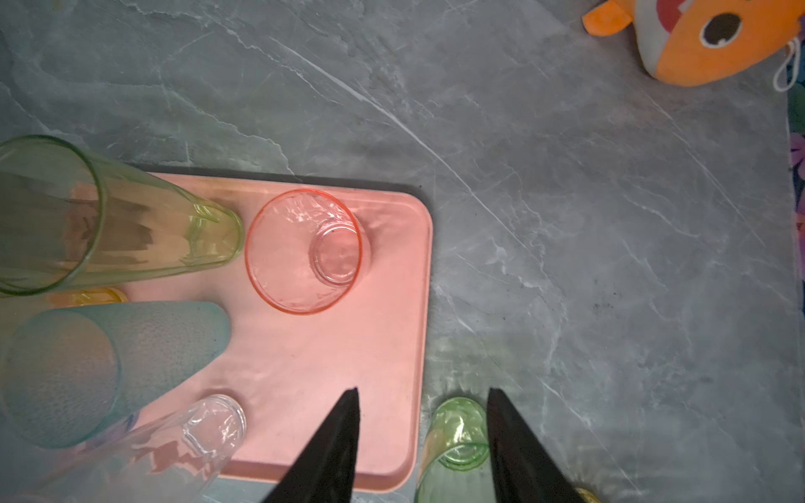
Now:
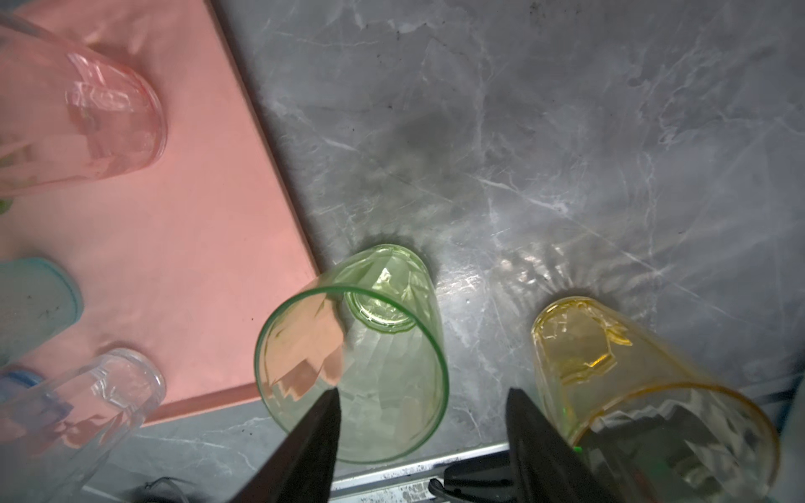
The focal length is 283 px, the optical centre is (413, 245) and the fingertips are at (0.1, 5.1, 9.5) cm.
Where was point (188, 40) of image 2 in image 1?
[406, 236]
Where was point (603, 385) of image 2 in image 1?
out of view
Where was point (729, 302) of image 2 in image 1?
out of view
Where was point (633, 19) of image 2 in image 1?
[644, 333]
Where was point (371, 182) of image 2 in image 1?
[475, 355]
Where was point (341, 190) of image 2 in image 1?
[454, 352]
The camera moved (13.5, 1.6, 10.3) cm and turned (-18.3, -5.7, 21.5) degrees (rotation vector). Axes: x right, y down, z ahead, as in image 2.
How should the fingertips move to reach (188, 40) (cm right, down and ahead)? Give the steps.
Match in image 1: (406, 236)
Lens distortion: small
Without the rotation = (406, 236) rotated by (18.3, 5.7, -21.5) degrees = (414, 141)
Disparity in x = 414 - 188 = 226 px
Pixels from centre = 414 - 413 = 1 px
Depth = (focal length × move right - pixels from centre × move ahead) / disparity = (283 × 13.5 - 1 × 10.3) / 226 = (3820.5 - 10.3) / 226 = 3810.2 / 226 = 16.9 cm
Right of the camera ≈ -13.6 cm
Down from the camera ≈ -11.5 cm
From the fingertips = (right, down, depth) - fingertips = (-13.6, -11.5, 16.9) - (0.1, 5.1, 9.5) = (-13.7, -16.6, 7.4) cm
If I closed now, would that point be between the fingertips? no
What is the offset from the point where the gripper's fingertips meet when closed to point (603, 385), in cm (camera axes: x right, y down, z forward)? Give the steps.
Match in image 1: out of view, so can't triangulate
Depth by eye ≈ 11.9 cm
Right of the camera ≈ 8.0 cm
Down from the camera ≈ 5.5 cm
From the fingertips = (right, down, depth) - fingertips = (8.0, 5.5, 11.9) - (0.1, 5.1, 9.5) = (7.9, 0.4, 2.4) cm
If I closed now, would that point be between the fingertips? no
